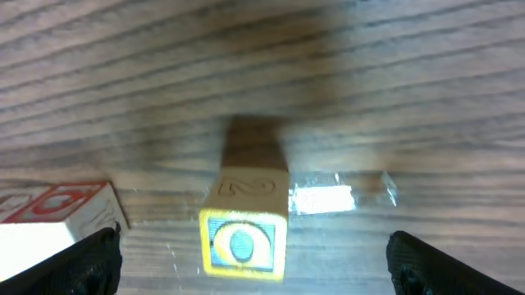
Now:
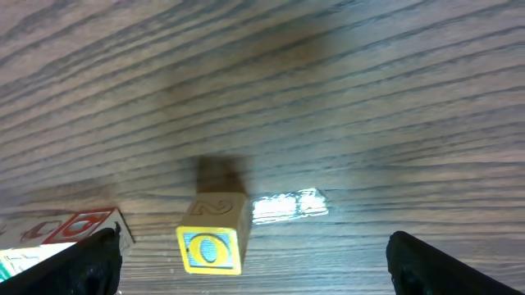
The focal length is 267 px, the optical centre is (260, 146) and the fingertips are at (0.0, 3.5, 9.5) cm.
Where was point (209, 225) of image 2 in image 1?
[246, 211]
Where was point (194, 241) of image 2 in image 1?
[222, 231]
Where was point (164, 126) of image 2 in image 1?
[187, 68]
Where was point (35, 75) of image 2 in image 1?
out of view
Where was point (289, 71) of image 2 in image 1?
out of view
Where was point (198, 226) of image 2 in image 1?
[231, 211]
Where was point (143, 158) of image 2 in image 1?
[153, 114]
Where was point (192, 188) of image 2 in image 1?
[215, 160]
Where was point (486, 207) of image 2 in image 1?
out of view
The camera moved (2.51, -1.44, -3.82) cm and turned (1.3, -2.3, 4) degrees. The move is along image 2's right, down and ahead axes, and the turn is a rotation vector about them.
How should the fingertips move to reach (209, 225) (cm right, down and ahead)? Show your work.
In image 1: (246, 211)
Lens distortion: small
With the camera's turn undone = (246, 211) rotated by (-1.3, 2.3, -4) degrees = (261, 218)
Parallax in x = 261 - 209 = 52 px
Pixels from centre = 261 - 260 = 1 px
Depth = (focal length * move right - pixels from centre * move ahead) / parallax = (267 * 2.51 - 1 * (-3.82)) / 52 = (670.17 - (-3.82)) / 52 = 673.99 / 52 = 13.0 cm
Right of the camera = (x - centre x) * depth / focal length = (209 - 260) * 13.0 / 267 = -2.5 cm
Down from the camera = (y - centre y) * depth / focal length = (225 - 146) * 13.0 / 267 = 3.8 cm
Offset = (right, down, depth) - fingertips = (-2.5, 3.8, 13.0) - (0.0, 3.5, 9.5) = (-2.5, 0.3, 3.5) cm
Would closing now pinch that exact spot? no
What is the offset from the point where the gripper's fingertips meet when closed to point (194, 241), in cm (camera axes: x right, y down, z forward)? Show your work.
In image 1: (222, 231)
Lens distortion: small
With the camera's turn undone = (222, 231) rotated by (-1.3, 2.3, -4) degrees = (239, 239)
Parallax in x = 239 - 194 = 45 px
Pixels from centre = 239 - 260 = -21 px
Depth = (focal length * move right - pixels from centre * move ahead) / parallax = (267 * 2.51 - (-21) * (-3.82)) / 45 = (670.17 - 80.22) / 45 = 589.95 / 45 = 13.1 cm
Right of the camera = (x - centre x) * depth / focal length = (194 - 260) * 13.1 / 267 = -3.2 cm
Down from the camera = (y - centre y) * depth / focal length = (241 - 146) * 13.1 / 267 = 4.7 cm
Offset = (right, down, depth) - fingertips = (-3.2, 4.7, 13.1) - (0.0, 3.5, 9.5) = (-3.2, 1.2, 3.6) cm
Would closing now pinch that exact spot? no
